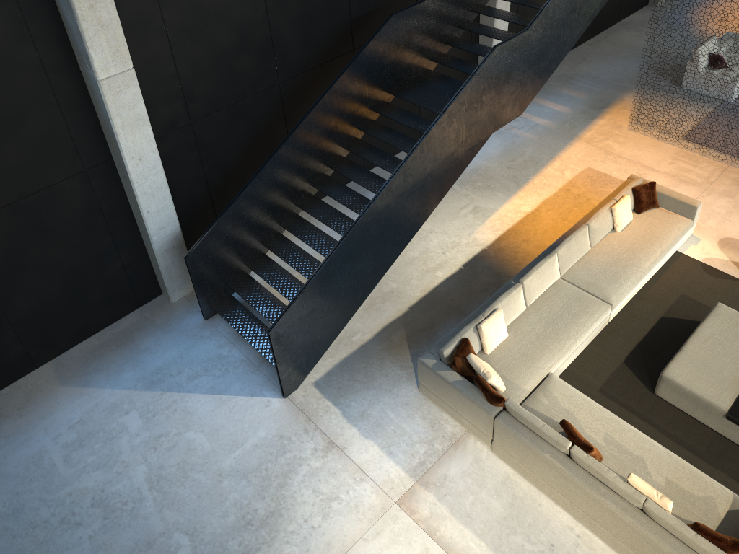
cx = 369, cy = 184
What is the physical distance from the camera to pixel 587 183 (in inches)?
401

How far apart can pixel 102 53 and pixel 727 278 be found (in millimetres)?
8071

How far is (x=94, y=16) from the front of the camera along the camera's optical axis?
6.26 meters

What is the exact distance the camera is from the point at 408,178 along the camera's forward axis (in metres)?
7.29

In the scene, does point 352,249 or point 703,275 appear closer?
point 352,249

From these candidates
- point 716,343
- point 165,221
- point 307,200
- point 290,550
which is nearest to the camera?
point 290,550

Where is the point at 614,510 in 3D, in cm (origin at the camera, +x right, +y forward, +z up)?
(211, 545, -280)

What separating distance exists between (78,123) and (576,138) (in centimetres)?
813

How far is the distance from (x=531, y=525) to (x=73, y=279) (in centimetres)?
582

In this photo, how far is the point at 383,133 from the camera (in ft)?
28.9

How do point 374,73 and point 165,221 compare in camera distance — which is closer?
point 165,221

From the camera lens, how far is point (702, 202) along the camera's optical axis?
961cm

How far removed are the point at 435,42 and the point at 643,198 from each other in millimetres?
3707

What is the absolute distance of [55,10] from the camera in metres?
6.42

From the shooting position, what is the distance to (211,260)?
8003 mm

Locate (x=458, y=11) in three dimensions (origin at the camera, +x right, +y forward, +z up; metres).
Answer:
(1.34, 9.51, 2.59)

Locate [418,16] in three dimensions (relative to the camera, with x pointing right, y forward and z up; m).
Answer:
(0.69, 8.92, 2.37)

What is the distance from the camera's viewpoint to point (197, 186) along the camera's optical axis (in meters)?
8.50

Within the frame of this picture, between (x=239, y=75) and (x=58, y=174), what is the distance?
252cm

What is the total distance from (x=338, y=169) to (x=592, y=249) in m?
3.57

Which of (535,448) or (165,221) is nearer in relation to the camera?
(535,448)

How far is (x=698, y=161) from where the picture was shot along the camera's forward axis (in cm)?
1048

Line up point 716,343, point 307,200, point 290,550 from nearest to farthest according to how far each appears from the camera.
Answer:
point 290,550, point 716,343, point 307,200
